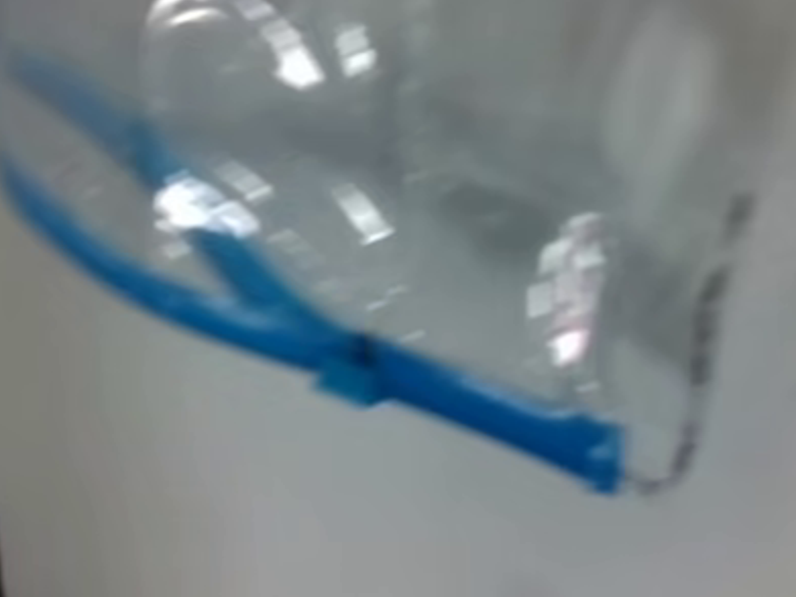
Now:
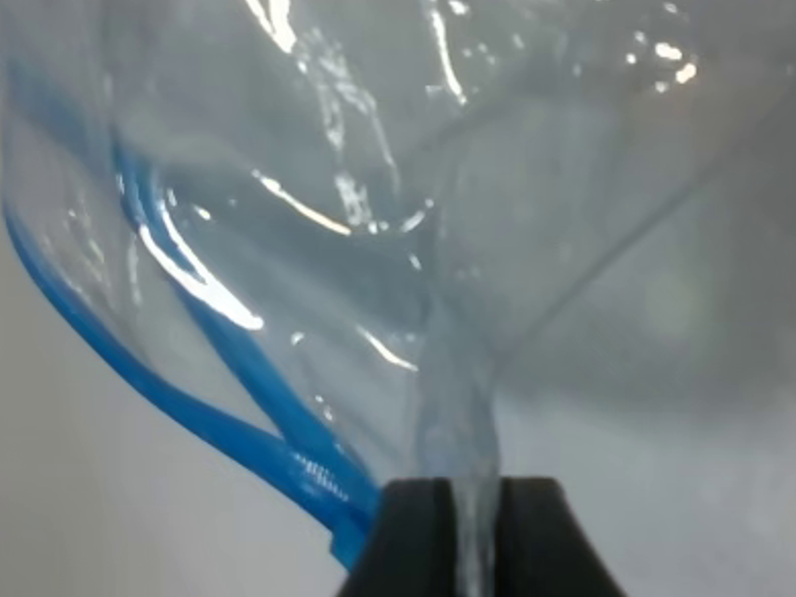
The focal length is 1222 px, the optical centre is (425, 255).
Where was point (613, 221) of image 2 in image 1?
[509, 88]
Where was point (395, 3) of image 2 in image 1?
out of view
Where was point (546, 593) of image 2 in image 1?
on the gripper
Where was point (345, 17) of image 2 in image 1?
out of view
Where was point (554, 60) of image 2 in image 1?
out of view
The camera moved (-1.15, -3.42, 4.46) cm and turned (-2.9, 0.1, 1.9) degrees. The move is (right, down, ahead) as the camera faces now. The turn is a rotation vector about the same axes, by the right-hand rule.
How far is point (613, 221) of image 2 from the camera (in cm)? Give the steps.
In image 1: (509, 88)
Lens distortion: small
With the camera's turn undone = (509, 88) rotated by (2.9, -0.1, -1.9) degrees = (501, 22)
Shift in y = 22 − 221 = -199 px
Pixels from centre = 22 − 255 = -233 px
Depth = (focal length × move down − pixels from centre × move ahead) / shift = (1222 × (-3.42) − (-233) × 4.46) / (-199) = (-4179.24 − (-1039.18)) / (-199) = -3140.06 / (-199) = 15.8 cm
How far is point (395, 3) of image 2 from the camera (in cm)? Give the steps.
In image 1: out of view, so can't triangulate
Depth by eye ≈ 18.8 cm
